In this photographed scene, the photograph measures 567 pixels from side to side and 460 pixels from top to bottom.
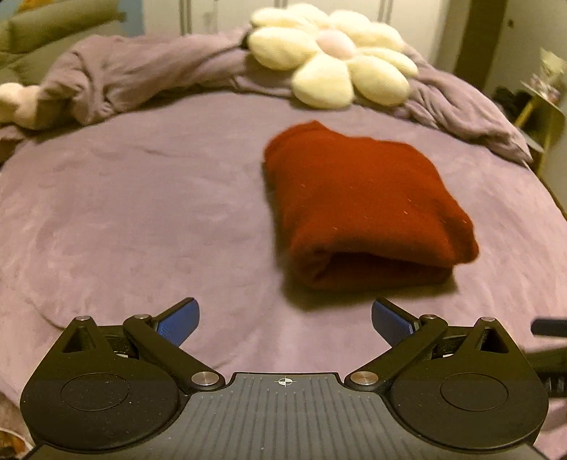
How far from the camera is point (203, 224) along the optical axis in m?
0.351

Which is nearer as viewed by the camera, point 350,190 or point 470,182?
point 350,190

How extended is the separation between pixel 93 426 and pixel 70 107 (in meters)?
0.873

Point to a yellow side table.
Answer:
[524,114]

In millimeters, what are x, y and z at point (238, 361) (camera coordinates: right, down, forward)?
(-40, 115, 215)

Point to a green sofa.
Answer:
(49, 25)

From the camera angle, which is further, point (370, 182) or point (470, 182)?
point (470, 182)

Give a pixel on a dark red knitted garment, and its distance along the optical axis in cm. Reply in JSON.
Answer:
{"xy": [362, 206], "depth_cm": 22.0}

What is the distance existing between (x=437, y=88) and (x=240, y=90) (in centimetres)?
59.1

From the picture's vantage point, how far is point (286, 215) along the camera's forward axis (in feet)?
0.850

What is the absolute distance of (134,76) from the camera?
23.16 inches

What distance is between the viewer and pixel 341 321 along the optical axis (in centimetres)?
23.0

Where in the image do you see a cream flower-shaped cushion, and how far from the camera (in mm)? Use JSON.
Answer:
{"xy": [330, 55], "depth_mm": 681}

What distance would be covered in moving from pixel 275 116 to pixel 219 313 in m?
0.494

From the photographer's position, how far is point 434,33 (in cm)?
142.5

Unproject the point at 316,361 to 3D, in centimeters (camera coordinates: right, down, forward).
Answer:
(2.8, 10.9, 20.4)

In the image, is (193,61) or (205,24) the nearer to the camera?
(193,61)

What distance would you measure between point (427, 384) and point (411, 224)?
0.181 m

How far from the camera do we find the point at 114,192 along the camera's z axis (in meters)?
0.398

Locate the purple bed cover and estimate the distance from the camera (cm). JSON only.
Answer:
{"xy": [139, 213], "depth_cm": 36.6}

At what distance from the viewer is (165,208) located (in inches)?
14.70

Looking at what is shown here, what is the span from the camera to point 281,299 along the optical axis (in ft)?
0.868

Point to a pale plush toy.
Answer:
(13, 105)
